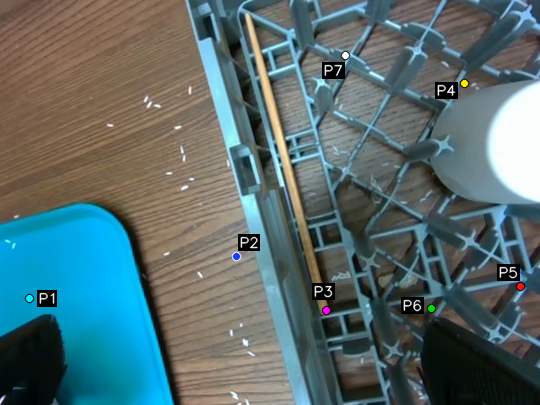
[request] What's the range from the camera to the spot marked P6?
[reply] About 295 mm.
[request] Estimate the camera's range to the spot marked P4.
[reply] It's 282 mm away.
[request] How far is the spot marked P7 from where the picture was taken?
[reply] Close to 288 mm.
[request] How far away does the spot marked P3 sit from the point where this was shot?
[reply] Somewhere near 293 mm.
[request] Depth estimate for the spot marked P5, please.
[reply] 277 mm or so.
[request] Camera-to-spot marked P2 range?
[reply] Depth: 327 mm.
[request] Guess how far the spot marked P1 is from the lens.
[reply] Looks like 364 mm.
